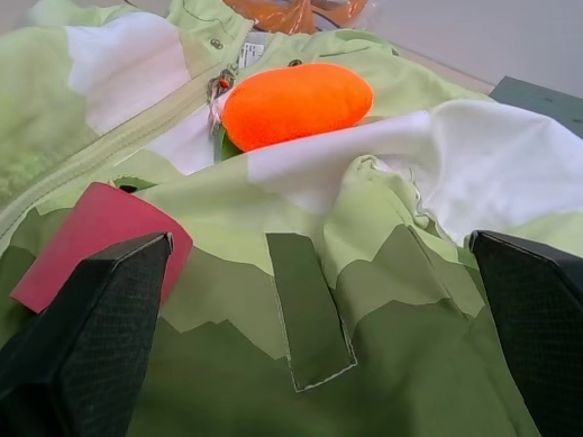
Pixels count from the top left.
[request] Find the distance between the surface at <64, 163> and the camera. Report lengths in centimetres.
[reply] 19.5 cm
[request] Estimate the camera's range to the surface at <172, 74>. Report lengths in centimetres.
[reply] 26.7 cm
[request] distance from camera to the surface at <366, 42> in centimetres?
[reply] 38.8 cm
